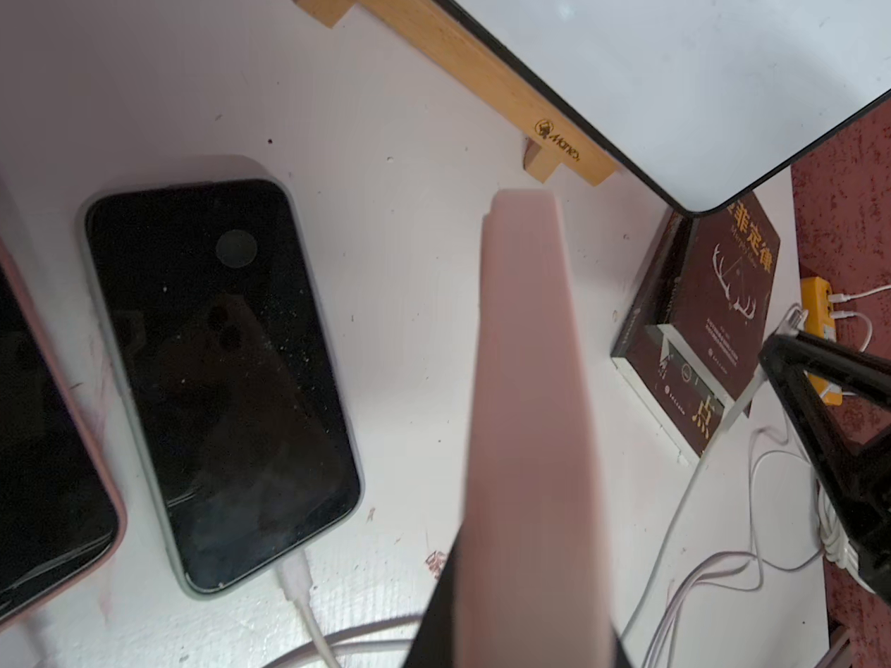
The span of the phone at pixel (197, 254) along its longest direction is 15.0 centimetres.
